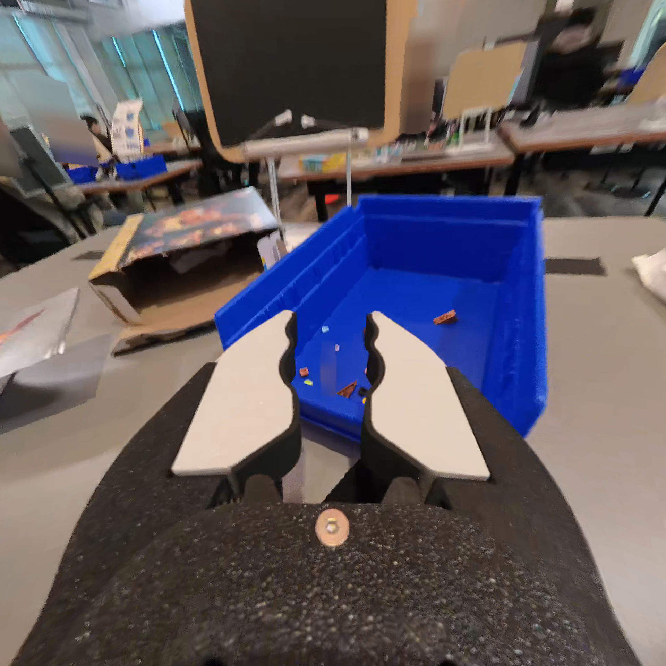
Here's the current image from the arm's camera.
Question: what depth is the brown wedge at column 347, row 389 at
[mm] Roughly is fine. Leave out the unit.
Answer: 265

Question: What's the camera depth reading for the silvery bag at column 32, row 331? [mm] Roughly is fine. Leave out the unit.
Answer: 292

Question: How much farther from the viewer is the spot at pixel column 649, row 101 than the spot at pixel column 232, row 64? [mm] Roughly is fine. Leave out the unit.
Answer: 747

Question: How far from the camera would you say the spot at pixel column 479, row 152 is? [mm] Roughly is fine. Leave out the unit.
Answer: 1396

